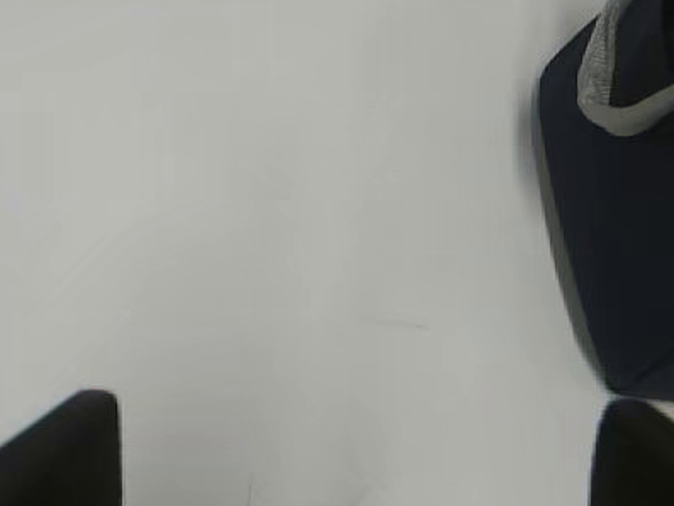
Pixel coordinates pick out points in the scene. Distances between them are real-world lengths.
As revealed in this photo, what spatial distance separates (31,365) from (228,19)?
0.276 metres

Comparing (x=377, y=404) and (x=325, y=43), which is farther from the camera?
(x=325, y=43)

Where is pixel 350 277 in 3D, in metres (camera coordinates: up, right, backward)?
(-0.013, 0.007, -0.435)

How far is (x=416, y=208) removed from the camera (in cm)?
46.6

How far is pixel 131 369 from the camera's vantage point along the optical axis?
39.7 centimetres

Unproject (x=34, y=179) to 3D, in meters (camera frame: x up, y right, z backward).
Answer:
(0.041, -0.167, -0.467)

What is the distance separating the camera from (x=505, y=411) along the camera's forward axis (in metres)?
0.390

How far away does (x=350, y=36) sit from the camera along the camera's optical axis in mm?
557

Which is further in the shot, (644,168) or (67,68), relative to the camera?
(67,68)

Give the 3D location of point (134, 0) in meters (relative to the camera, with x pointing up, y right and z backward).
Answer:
(0.171, -0.137, -0.570)

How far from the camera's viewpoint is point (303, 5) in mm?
574

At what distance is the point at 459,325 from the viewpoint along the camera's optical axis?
1.375 ft

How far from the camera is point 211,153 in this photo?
486 millimetres

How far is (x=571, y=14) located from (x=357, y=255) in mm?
261

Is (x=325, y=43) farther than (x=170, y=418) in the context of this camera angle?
Yes

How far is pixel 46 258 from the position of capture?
0.434m

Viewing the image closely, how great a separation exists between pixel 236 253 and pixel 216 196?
43 millimetres

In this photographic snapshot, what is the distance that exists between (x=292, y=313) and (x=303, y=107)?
0.151 meters

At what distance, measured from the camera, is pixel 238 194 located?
0.468 m

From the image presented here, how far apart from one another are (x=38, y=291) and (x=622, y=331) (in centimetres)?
28.4

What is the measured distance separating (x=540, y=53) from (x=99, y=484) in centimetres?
49.9
